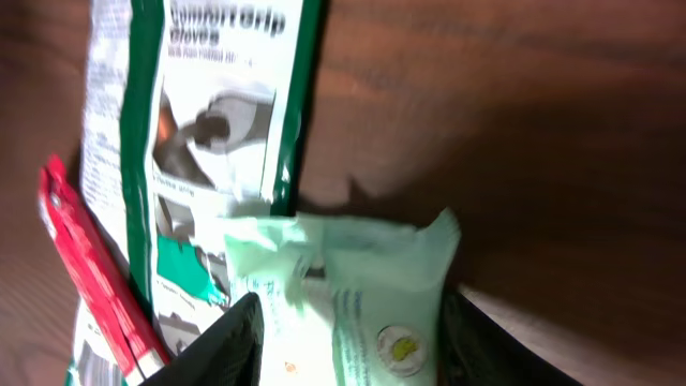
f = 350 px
<question>If I tell a helper to swap the pack at (198, 69) with the pale green packet at (375, 330), in which direction would they carry the pale green packet at (375, 330) across the image, left or right? Return JSON.</question>
<answer>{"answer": "left"}</answer>
<question>If someone said the pack at (198, 69) is nearer the camera than the pale green packet at (375, 330), would they be right or wrong? Return JSON.</question>
<answer>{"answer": "wrong"}</answer>
<question>If the gripper always grabs whichever remaining object is closest to the camera, would it grab the pale green packet at (375, 330) later than the pack at (198, 69)? Return JSON.</question>
<answer>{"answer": "no"}</answer>
<question>If this photo is mirrored horizontally, which side of the pale green packet at (375, 330) will the pack at (198, 69) be on, left or right? Return JSON.</question>
<answer>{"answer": "right"}</answer>
